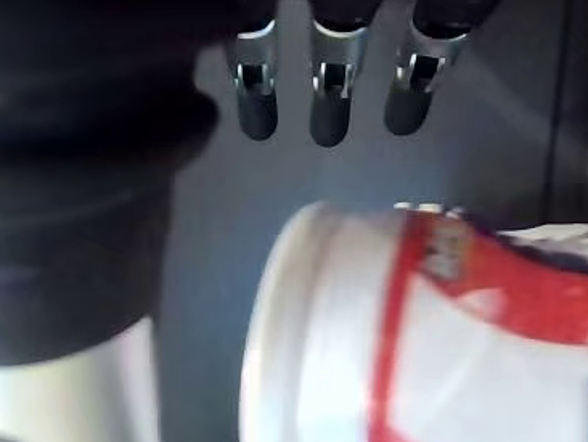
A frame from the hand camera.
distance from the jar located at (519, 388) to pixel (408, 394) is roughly 16 mm
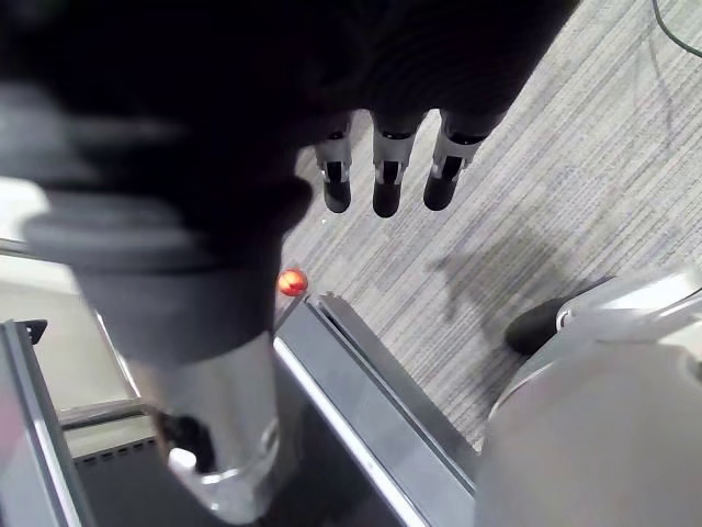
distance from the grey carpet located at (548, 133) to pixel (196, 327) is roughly 663 mm
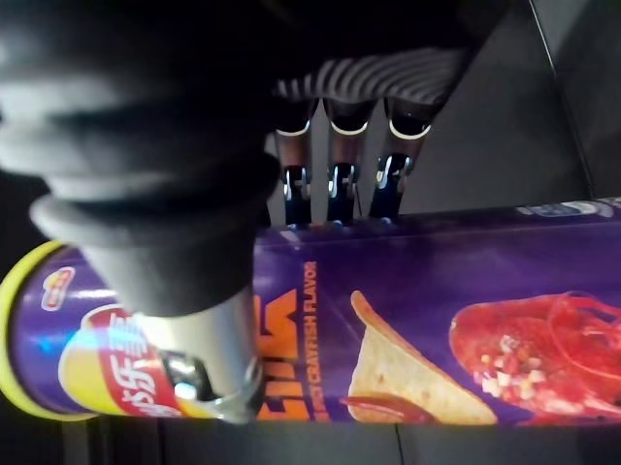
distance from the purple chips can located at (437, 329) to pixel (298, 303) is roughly 41 mm
